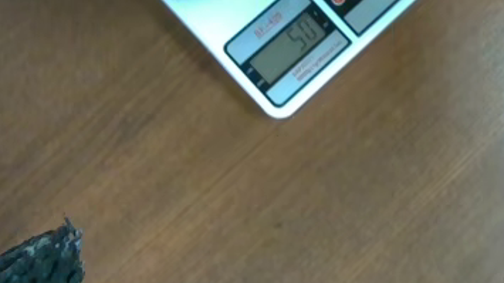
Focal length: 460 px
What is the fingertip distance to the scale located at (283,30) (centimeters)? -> 23.0
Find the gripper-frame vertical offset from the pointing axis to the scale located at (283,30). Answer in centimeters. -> down: 2.4
